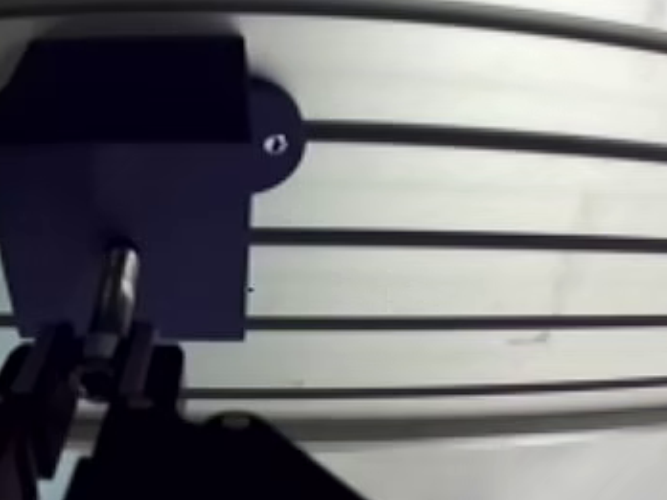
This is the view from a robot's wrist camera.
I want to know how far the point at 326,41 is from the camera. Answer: 0.246m
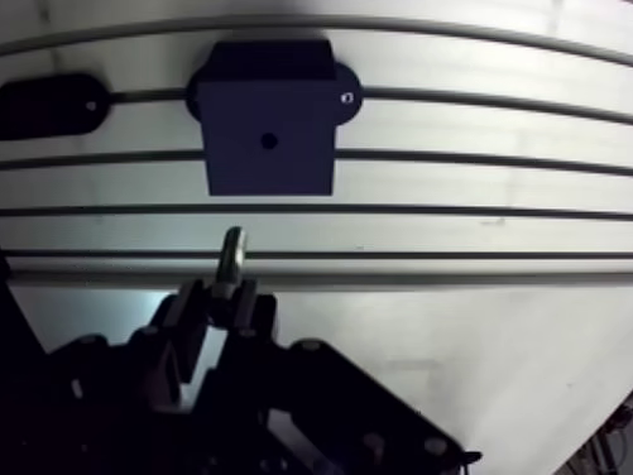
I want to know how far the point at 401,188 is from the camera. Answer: 0.372m
